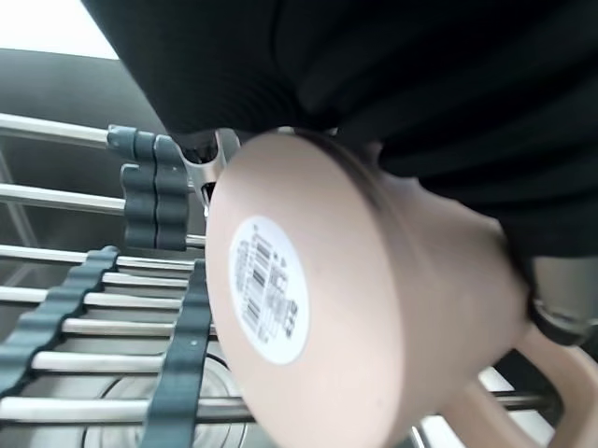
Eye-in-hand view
Q1. What is the distance between the camera and pixel x=343, y=237? Round it. Tell me briefly.
A1. Roughly 0.07 m from the viewpoint.

Q2. How far away does pixel x=188, y=132 sit from the point where this was shot? Round it. Tell me briefly.
A2. 0.09 m, roughly.

Q3. how far is it pixel x=141, y=77 to pixel x=188, y=132
Round it. Tell me briefly.
A3. About 0.02 m.

Q4. Can you tell how far pixel x=141, y=77 is from the camera? Round it. Tell me briefly.
A4. Approximately 0.07 m.

Q5. What's the z-distance of pixel x=468, y=90 from the camera? Round it. Tell me briefly.
A5. Pixel x=468, y=90 sits about 0.05 m away.

Q6. Camera-to-pixel x=426, y=240 range? Round it. Tell me briefly.
A6. Estimated at 0.07 m.

